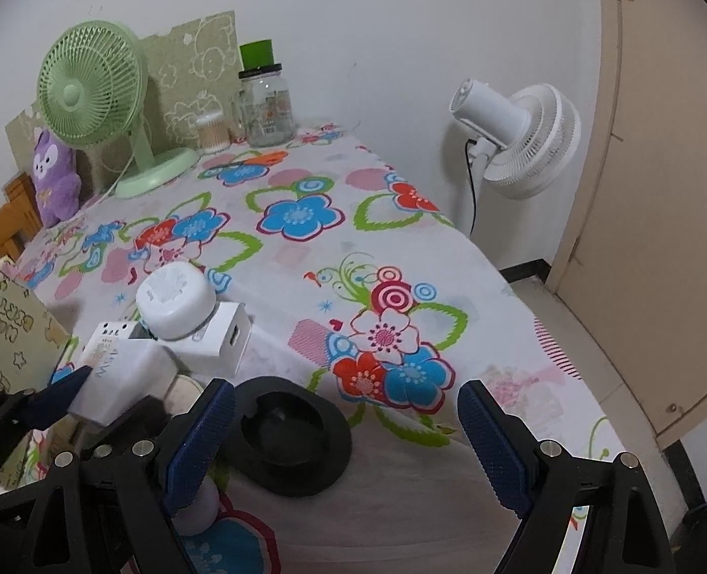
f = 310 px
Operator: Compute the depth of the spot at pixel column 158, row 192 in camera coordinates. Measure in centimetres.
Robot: around 38.5 cm
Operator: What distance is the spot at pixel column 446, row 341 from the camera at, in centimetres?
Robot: around 16.9 cm
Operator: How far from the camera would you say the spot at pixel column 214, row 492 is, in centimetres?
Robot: around 10.7 cm
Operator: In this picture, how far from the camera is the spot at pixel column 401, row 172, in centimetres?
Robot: around 72.3 cm
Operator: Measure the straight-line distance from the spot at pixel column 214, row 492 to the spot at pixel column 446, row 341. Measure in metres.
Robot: around 0.145 m
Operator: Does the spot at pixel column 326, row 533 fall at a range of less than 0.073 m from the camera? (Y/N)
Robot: N
